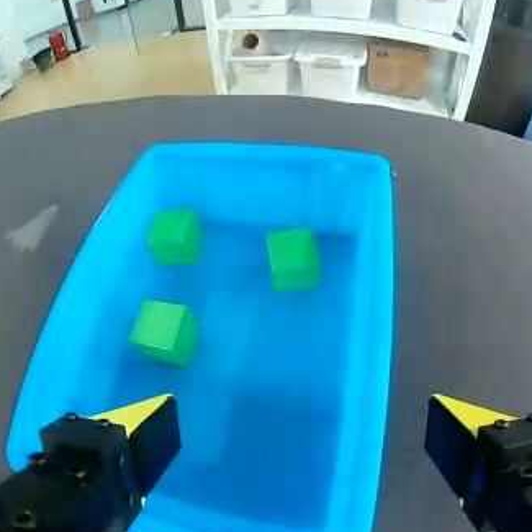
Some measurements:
the green cube near (295, 262) span across: 3 cm
